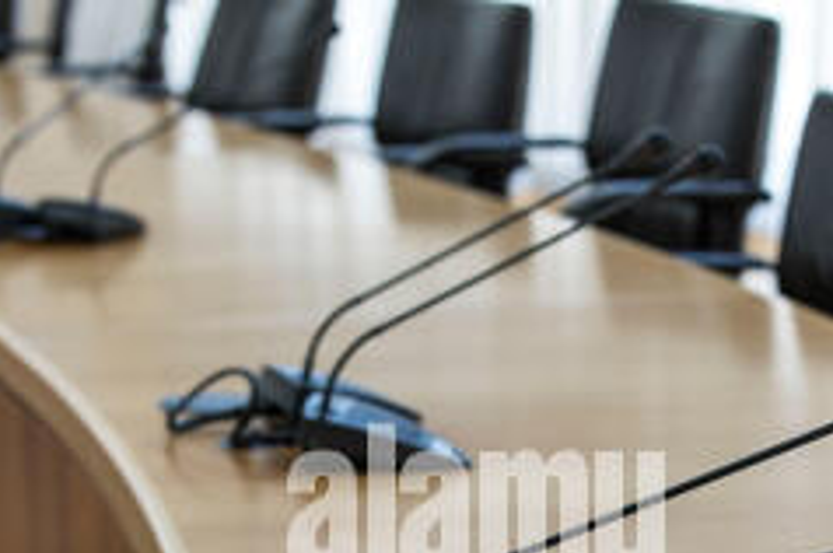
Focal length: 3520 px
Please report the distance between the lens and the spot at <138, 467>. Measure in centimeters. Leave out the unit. 326
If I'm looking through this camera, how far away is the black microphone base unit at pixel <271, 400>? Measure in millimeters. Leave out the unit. 3378
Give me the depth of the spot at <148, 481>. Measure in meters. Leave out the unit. 3.23
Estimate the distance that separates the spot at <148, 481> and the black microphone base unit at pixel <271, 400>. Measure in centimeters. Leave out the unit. 20
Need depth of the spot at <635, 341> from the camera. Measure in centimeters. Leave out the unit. 376
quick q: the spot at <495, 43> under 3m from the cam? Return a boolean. False
